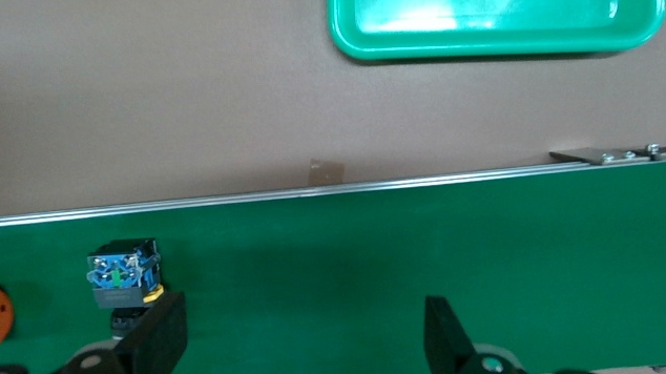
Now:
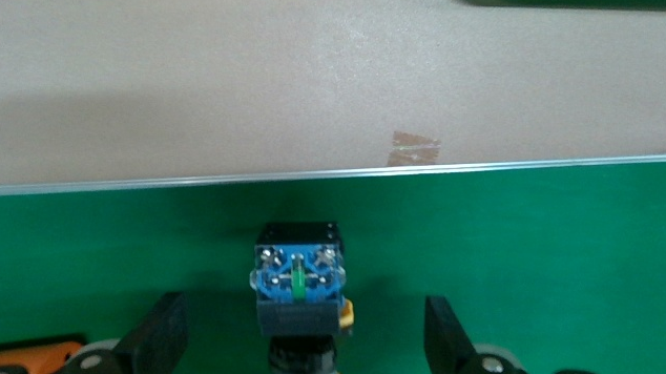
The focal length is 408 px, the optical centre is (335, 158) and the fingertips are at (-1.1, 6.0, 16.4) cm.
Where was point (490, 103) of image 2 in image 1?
[379, 135]
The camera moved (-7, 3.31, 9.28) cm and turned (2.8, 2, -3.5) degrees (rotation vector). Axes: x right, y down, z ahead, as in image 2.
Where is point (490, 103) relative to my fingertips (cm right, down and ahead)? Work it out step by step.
Same point in image 1: (379, 135)
Lens distortion: small
Without the rotation = (379, 135) rotated by (-2.8, -2, 3.5) degrees = (365, 157)
Shift in x = 365 - 490 = -125 px
Pixels from centre = 365 - 335 = 30 px
Depth = (focal length * move right - pixels from centre * move ahead) / shift = (408 * (-7) - 30 * 9.28) / (-125) = (-2856 - 278.4) / (-125) = -3134.4 / (-125) = 25.1 cm
Right of the camera = (x - centre x) * depth / focal length = (490 - 335) * 25.1 / 408 = 9.5 cm
Down from the camera = (y - centre y) * depth / focal length = (103 - 158) * 25.1 / 408 = -3.4 cm
Offset = (right, down, depth) - fingertips = (9.5, -3.4, 25.1) - (-1.1, 6.0, 16.4) = (10.6, -9.4, 8.7) cm
Would closing now pinch that exact spot? no
